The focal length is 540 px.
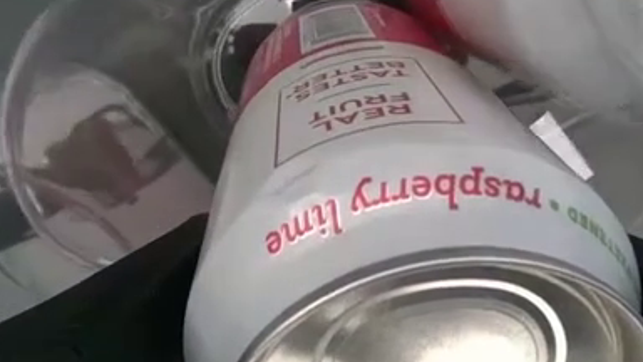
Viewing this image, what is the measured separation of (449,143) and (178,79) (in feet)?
0.428

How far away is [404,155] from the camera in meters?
0.069

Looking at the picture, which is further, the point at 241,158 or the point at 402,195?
the point at 241,158

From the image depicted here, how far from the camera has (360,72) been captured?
0.303ft

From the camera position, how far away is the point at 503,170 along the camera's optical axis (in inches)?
2.67

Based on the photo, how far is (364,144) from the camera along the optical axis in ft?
0.235

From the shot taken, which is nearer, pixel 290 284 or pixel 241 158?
pixel 290 284

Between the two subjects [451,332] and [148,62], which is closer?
[451,332]

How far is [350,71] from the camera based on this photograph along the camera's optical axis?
0.309ft

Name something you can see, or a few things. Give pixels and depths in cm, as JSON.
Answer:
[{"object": "red-pink raspberry lime soda can", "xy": [404, 243], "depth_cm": 6.2}]

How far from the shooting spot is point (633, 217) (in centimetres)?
22.0

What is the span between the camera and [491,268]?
0.061 metres

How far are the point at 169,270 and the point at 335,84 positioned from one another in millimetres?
39

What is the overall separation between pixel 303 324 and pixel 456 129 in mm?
32

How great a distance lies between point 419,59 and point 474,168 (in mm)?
39

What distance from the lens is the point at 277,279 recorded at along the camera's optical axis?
2.56 inches

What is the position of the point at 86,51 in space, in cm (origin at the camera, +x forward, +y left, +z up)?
(17.9, 7.8, 4.3)

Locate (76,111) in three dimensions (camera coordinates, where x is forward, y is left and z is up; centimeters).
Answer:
(18.7, 8.4, 2.4)
